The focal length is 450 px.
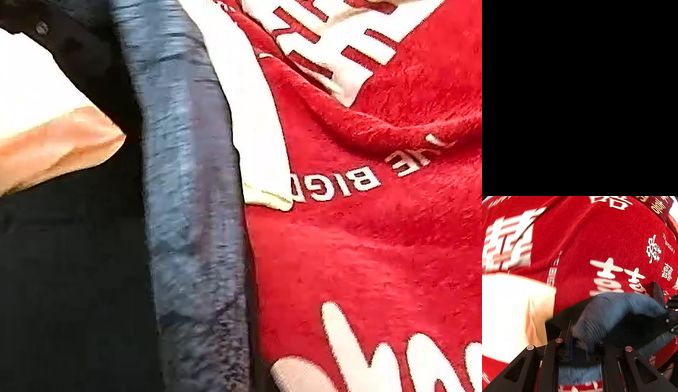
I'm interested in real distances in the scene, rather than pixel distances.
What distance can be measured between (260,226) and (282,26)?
375 millimetres

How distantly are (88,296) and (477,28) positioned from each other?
1.516ft

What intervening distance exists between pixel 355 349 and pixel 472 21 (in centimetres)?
38.0

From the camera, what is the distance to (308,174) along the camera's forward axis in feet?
1.534

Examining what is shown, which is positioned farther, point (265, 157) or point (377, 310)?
point (265, 157)

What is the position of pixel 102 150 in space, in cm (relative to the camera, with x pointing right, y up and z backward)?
(-11.1, 4.1, -35.9)

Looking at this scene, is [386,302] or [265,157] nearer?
[386,302]

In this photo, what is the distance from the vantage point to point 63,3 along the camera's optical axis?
5.88 inches

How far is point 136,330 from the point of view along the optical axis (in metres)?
0.206

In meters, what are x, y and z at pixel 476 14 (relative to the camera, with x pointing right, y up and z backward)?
(0.256, 0.219, -0.426)

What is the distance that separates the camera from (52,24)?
151 millimetres

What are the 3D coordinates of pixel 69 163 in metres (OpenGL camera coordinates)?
(-0.133, 0.031, -0.340)

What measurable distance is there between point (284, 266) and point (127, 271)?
0.137m

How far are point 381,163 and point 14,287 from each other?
0.382 meters

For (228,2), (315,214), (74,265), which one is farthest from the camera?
(228,2)

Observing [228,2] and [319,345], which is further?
[228,2]

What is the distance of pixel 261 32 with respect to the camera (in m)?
0.644

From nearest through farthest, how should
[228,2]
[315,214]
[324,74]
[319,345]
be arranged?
1. [319,345]
2. [315,214]
3. [324,74]
4. [228,2]

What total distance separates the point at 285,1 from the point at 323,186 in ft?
1.092

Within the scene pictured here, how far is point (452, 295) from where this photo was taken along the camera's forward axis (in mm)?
361

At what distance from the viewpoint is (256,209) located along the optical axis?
40.3 centimetres

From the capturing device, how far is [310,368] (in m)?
0.259

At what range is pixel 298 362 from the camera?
259 mm
